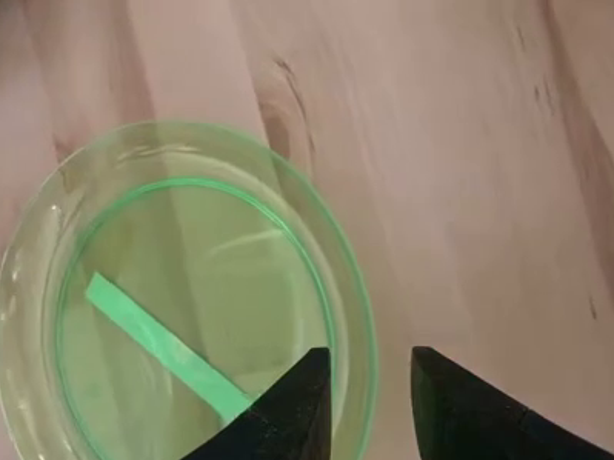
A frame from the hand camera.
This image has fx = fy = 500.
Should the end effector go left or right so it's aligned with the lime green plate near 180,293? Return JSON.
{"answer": "left"}

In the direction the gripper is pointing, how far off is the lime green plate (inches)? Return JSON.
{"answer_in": 2.8}

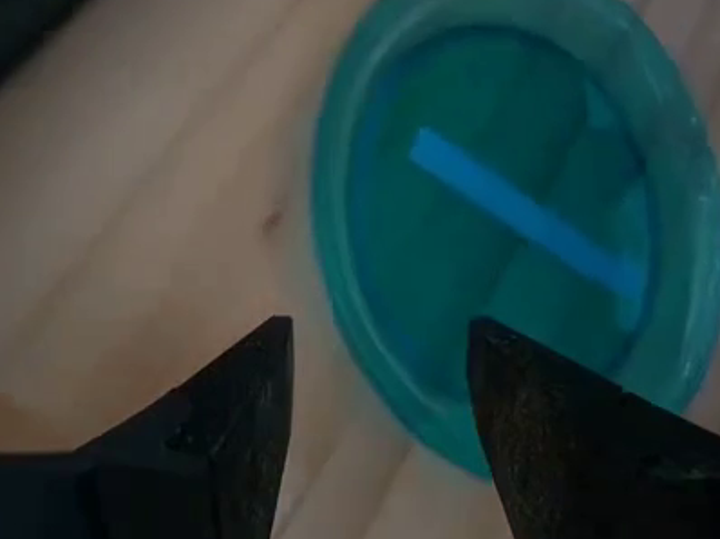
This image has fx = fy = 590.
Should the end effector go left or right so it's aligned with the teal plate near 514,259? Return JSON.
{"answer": "right"}

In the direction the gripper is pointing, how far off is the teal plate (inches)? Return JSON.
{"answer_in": 2.6}

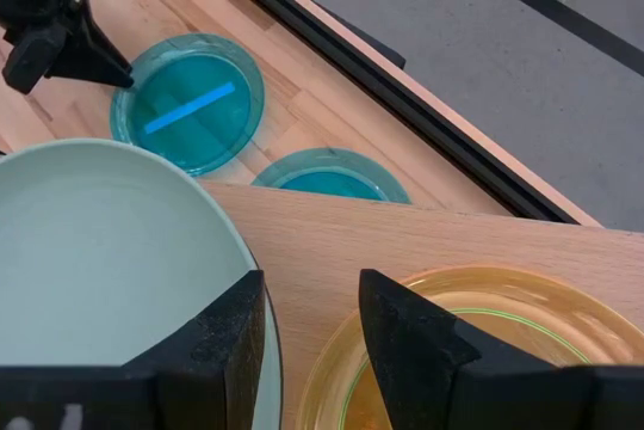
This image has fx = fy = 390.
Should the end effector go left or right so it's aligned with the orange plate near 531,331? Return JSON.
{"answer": "right"}

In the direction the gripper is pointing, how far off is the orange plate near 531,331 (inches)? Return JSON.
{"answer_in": 1.8}

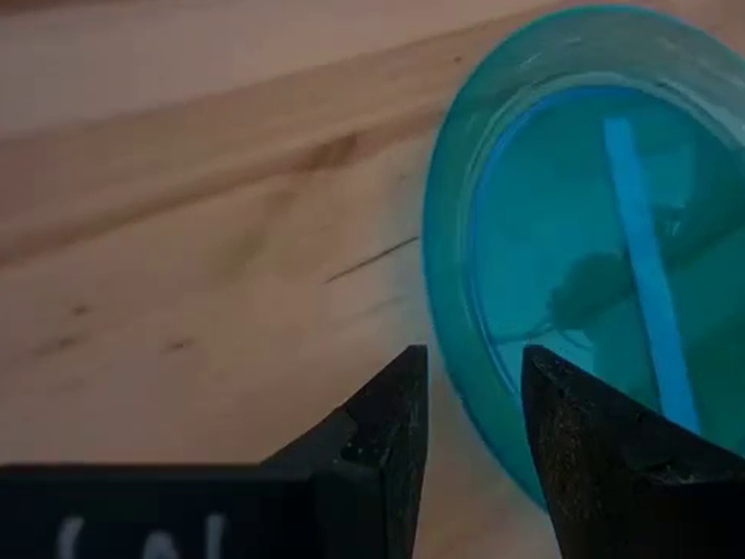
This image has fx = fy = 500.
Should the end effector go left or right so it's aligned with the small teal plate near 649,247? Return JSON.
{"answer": "right"}

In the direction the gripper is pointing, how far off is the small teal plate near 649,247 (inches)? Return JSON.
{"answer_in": 2.2}

